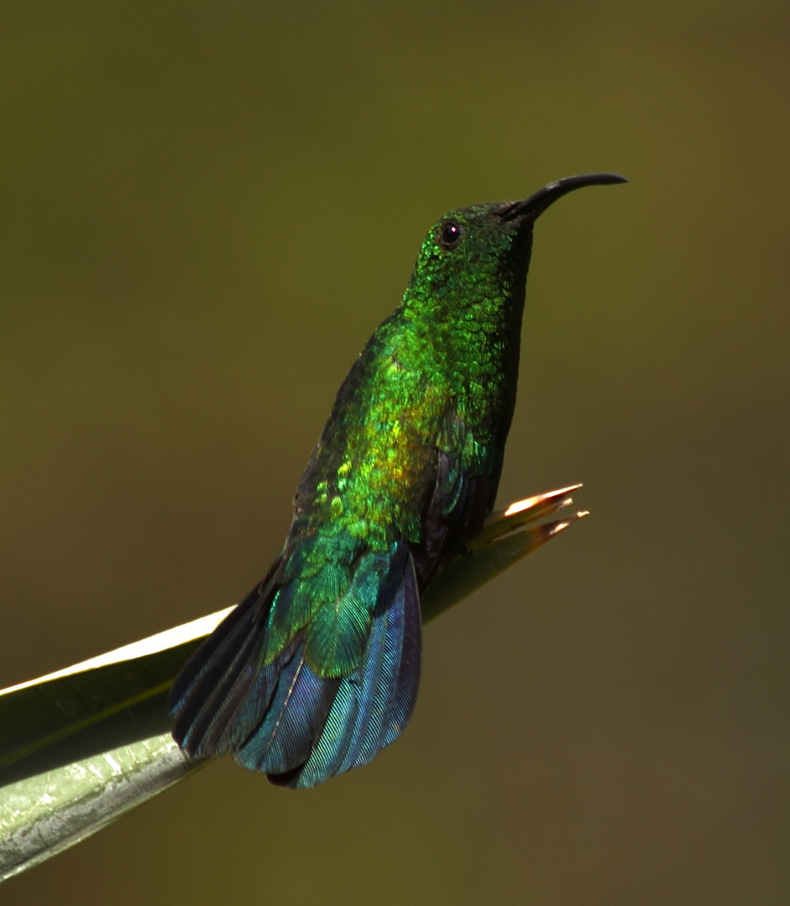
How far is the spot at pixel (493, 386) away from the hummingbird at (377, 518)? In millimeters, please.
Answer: My estimate is 31 millimeters.
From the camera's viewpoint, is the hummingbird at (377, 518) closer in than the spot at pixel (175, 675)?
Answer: No.
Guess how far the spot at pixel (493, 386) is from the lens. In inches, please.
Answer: Looks like 11.5 inches.
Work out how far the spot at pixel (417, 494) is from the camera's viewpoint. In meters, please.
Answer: Looks like 0.283 meters.
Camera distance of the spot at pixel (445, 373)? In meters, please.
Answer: Somewhere near 0.290 meters.
